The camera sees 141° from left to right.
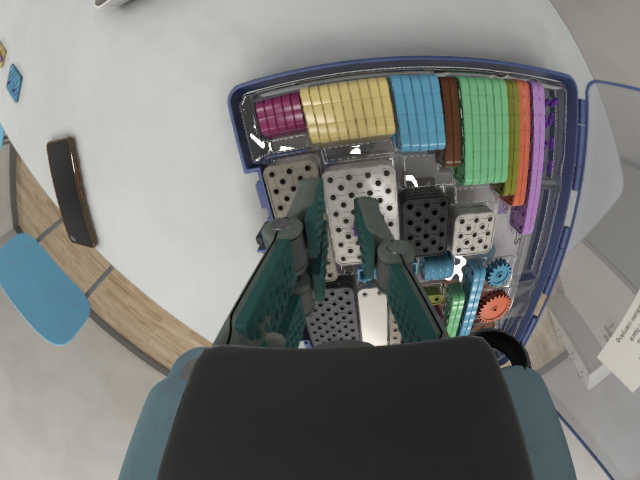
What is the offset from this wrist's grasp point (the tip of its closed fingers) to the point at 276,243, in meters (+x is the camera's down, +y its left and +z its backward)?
(0.007, 0.025, 0.047)

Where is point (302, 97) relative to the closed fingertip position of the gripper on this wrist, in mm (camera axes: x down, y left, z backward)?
(-81, 21, -9)

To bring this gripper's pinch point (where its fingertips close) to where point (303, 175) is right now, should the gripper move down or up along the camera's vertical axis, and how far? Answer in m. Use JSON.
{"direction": "up", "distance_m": 0.037}

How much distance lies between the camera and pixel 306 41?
6.41 inches

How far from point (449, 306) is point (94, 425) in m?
2.538

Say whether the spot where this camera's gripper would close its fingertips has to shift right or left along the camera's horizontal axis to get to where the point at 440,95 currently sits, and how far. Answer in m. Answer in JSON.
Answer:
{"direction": "right", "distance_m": 0.063}

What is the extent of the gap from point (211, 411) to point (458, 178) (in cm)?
19.8

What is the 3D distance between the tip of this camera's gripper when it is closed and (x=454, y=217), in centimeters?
10.2

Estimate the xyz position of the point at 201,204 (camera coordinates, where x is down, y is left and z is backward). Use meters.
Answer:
(-0.036, 0.120, -0.243)

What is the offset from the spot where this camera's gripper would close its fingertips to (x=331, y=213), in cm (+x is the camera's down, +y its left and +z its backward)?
(-1.3, 0.3, -5.1)

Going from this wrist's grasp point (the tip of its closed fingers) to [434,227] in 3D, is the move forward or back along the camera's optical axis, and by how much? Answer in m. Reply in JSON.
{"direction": "forward", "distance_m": 0.054}

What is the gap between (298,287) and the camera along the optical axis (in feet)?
0.337

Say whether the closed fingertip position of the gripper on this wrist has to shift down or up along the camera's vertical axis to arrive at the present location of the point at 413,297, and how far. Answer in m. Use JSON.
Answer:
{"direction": "down", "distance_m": 0.024}

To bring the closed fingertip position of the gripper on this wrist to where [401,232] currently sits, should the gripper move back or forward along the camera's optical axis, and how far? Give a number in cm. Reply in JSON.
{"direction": "forward", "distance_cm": 5.9}

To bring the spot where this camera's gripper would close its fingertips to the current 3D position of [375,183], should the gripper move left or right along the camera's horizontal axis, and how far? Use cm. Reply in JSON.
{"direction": "right", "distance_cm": 2.7}

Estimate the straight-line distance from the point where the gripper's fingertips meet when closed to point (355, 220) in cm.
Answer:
1.7

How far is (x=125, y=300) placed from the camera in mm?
1531

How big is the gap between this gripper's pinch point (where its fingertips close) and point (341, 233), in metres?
0.059

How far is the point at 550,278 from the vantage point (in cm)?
19.5

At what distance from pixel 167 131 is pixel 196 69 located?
67 mm
